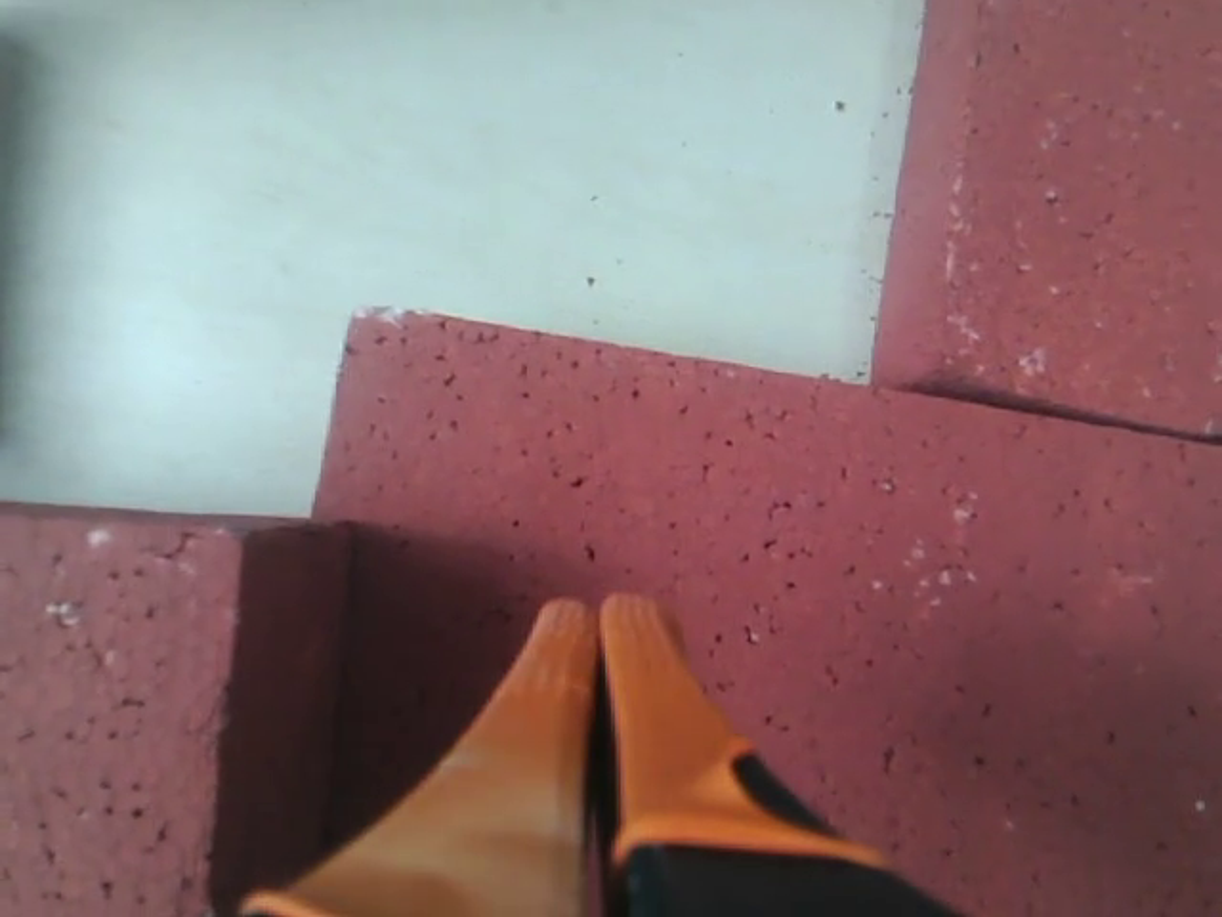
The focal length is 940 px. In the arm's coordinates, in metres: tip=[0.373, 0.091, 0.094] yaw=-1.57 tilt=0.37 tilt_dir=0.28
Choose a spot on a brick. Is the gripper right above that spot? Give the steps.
Brick: pixel (172, 663)
Spot straight below the gripper: (633, 581)
Gap right in the image ≈ -0.063 m
Gap up in the image ≈ -0.005 m
Image right, in the arm's axes = (cos(yaw), sin(yaw)) = (cos(-1.57), sin(-1.57)) = (0.001, -1.000)
Image up, in the arm's axes = (-sin(yaw), cos(yaw)) = (1.000, 0.001)
Move = gap right × image right + gap up × image up = -0.063 × (0.001, -1.000) + (-0.005) × (1.000, 0.001) = (-0.005, 0.063) m
Goal = tip + move = (0.373, 0.091) + (-0.005, 0.063) = (0.368, 0.154) m
Distance to move = √((-0.005)² + 0.063²) = 0.063 m
Lined up (within 0.02 m)? 0.063 ≥ 0.02, so no
